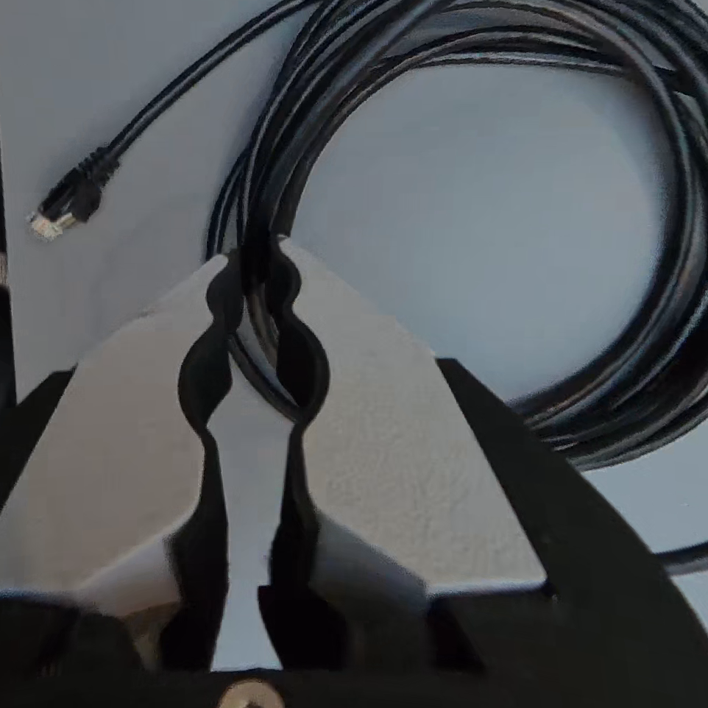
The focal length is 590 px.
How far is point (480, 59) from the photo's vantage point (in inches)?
8.41

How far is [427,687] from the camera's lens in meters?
0.056

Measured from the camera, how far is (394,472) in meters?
0.081

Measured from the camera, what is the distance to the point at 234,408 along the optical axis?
8.76 inches

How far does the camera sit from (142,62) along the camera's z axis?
0.678 ft

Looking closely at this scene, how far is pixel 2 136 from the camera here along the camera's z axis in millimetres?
204

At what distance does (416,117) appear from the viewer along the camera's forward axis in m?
0.219
